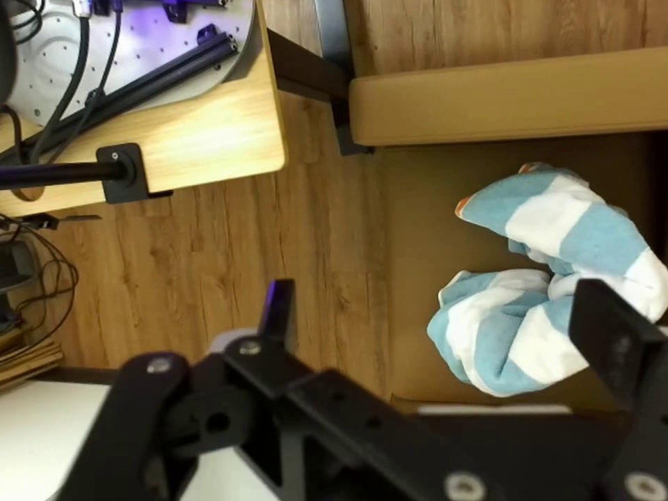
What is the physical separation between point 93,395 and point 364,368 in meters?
0.96

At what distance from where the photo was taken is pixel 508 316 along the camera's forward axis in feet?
2.61

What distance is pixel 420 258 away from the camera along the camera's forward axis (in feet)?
3.29

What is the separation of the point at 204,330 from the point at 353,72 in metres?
1.02

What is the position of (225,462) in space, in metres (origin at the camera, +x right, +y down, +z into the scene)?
(-0.363, 0.708, 1.711)

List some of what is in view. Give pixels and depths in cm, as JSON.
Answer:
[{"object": "seat", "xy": [419, 223], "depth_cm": 99.3}, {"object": "metal plate", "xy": [144, 45], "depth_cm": 70.9}, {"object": "counter", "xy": [235, 136], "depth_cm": 72.9}]

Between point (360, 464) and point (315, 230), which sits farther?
point (315, 230)

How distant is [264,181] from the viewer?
165.9cm

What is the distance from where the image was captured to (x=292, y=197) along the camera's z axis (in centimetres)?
164.2

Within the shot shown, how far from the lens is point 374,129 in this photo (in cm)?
73.9

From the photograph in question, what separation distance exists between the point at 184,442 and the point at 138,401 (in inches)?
0.83

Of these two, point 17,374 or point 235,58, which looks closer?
point 235,58

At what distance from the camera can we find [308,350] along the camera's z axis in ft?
5.68

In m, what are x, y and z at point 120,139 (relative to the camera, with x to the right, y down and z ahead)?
(-0.324, -0.168, 0.780)

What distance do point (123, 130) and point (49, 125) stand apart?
9.6 centimetres

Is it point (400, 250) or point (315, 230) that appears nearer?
point (400, 250)

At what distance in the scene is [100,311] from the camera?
1.93 metres

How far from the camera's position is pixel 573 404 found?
3.196 ft
